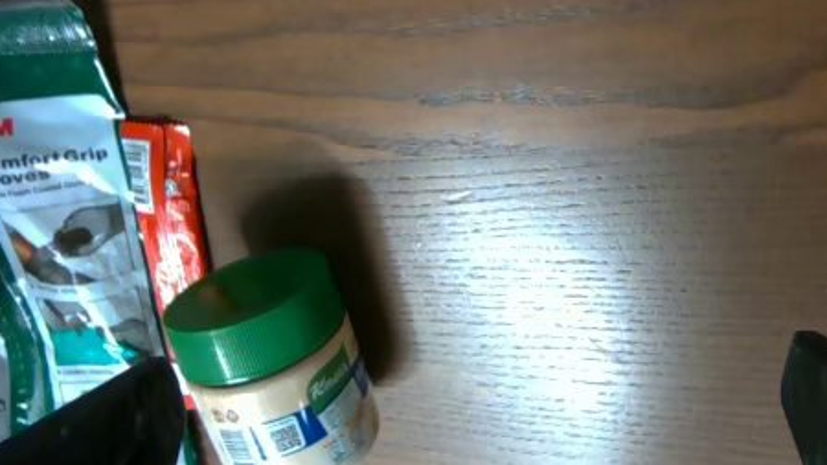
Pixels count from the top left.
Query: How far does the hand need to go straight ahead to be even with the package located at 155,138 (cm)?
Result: The axial distance from the jaws to the package located at 155,138 is 16.6 centimeters.
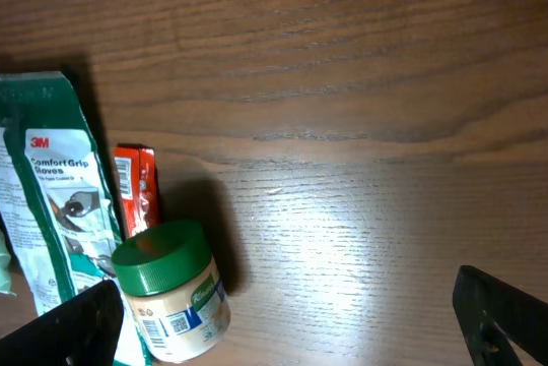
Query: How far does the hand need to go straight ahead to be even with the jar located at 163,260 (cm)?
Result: The axial distance from the jaws to the jar located at 163,260 is 9.9 centimeters.
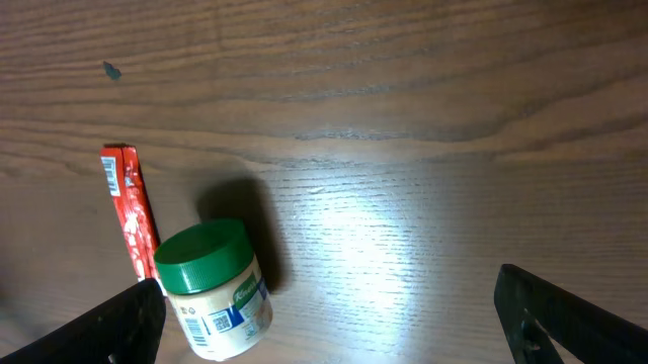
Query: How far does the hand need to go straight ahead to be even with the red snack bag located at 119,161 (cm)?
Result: The axial distance from the jaws to the red snack bag located at 119,161 is 17.7 centimeters.
